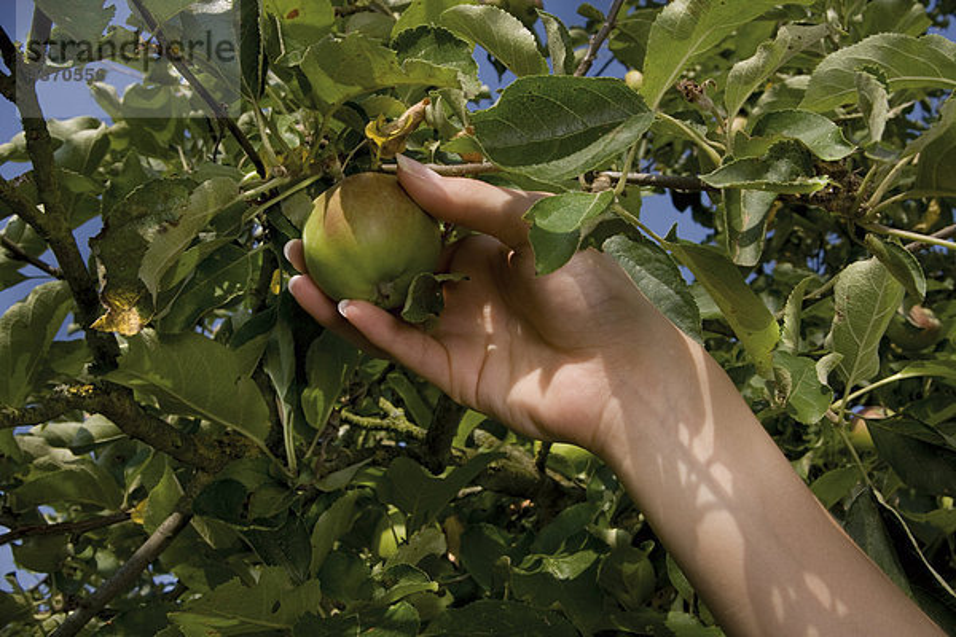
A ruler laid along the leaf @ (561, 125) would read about 0.073 m.
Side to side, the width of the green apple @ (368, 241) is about 0.061 m.
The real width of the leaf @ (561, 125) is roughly 0.042 m.
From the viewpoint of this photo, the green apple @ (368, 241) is 0.560 m away.
